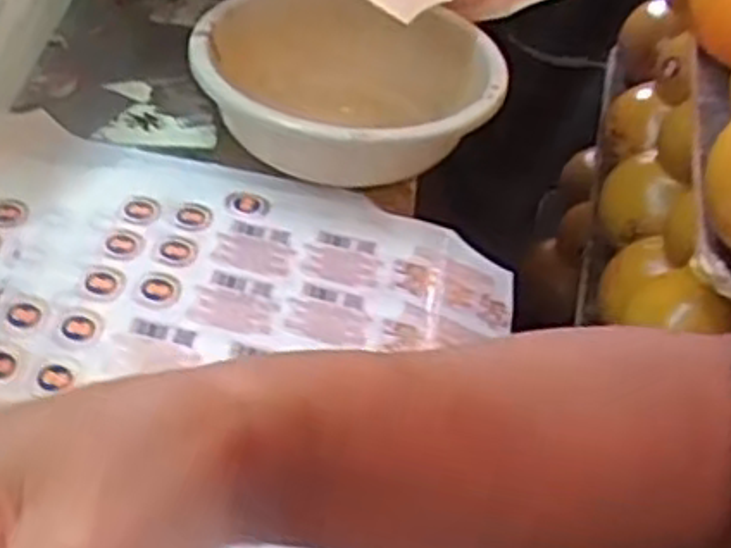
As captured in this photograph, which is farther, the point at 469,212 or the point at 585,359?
the point at 469,212

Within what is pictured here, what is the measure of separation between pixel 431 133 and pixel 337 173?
0.202 feet

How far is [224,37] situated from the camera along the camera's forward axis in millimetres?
653

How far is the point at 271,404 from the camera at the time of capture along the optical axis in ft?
0.762

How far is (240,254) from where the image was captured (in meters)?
0.552

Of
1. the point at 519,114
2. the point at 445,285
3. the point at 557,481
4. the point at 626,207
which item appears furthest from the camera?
the point at 519,114

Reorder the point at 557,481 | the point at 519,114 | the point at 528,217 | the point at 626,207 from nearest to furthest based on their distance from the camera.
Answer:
the point at 557,481 < the point at 626,207 < the point at 519,114 < the point at 528,217

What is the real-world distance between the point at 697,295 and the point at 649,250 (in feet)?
0.474

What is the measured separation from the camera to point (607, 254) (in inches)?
30.90

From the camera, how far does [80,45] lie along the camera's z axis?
710mm

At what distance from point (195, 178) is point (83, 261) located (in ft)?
0.335

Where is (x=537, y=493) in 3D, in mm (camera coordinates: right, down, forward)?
(52, 67, 303)

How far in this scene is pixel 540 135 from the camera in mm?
1448

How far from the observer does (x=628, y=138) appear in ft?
2.771

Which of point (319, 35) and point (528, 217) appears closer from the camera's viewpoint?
point (319, 35)

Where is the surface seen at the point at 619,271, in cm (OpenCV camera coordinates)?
(17.4, 0.0, 70.6)

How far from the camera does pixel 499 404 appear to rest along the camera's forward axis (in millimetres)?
297

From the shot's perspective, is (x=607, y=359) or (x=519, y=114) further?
(x=519, y=114)

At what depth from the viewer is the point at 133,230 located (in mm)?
549

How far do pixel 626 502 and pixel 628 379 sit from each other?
3.8 cm

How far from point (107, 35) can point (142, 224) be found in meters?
0.233

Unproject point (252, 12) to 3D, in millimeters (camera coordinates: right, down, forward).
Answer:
(-75, -170, 654)

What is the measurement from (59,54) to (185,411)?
547 millimetres
